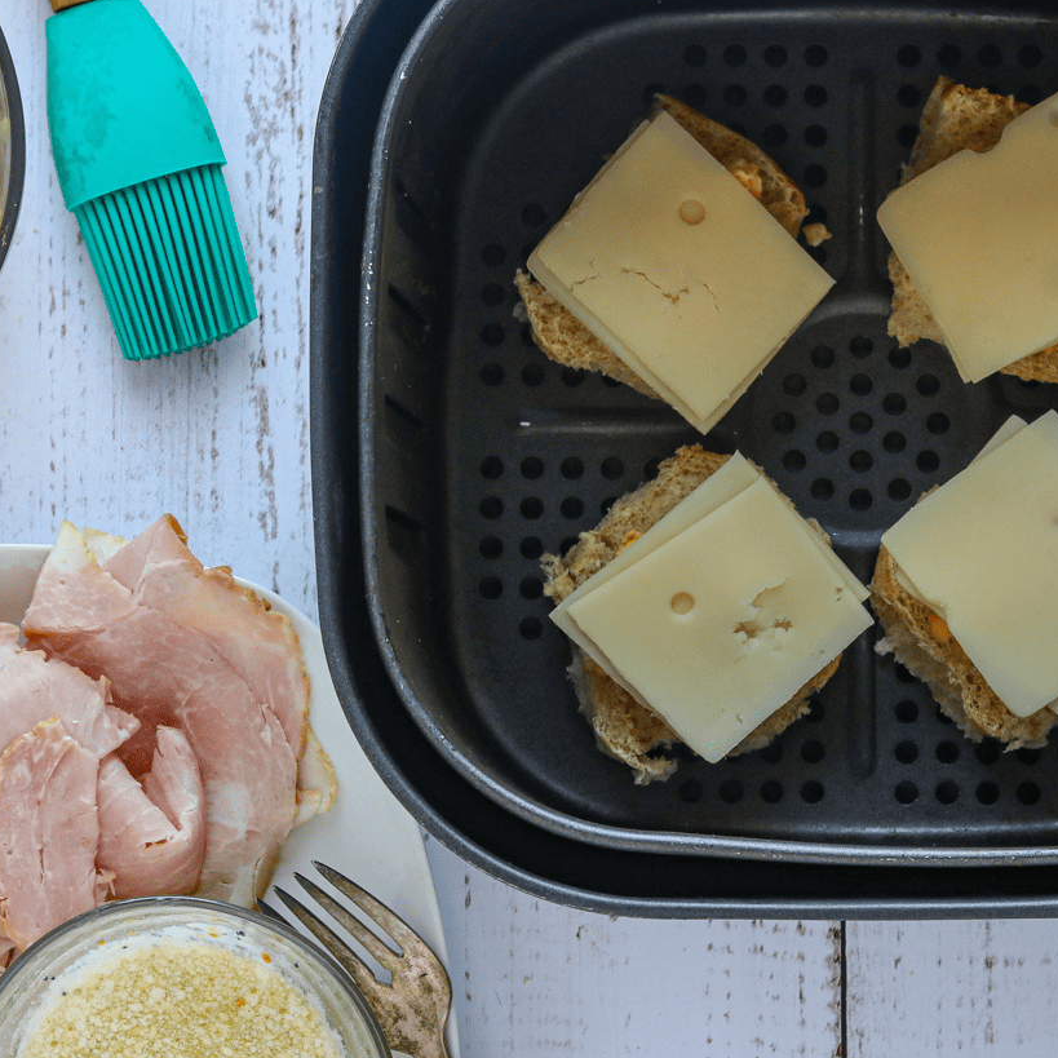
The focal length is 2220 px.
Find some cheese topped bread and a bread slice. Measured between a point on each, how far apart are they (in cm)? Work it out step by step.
Cheese topped bread: at (1034, 580), depth ≈ 47.9 cm
Bread slice: at (591, 681), depth ≈ 49.1 cm
Offset in the image plane ≈ 9.8 cm
Depth offset = 49.1 - 47.9 = 1.2 cm
Straight-line distance = sqrt(offset in the image plane^2 + depth offset^2) = sqrt(9.8^2 + 1.2^2) = 9.9 cm
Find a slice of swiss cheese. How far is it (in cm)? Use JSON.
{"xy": [677, 270], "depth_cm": 48.4}
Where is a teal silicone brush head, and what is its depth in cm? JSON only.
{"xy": [142, 178], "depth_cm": 49.4}
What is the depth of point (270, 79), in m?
0.513
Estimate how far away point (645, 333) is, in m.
0.482
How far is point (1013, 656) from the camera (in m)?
0.477
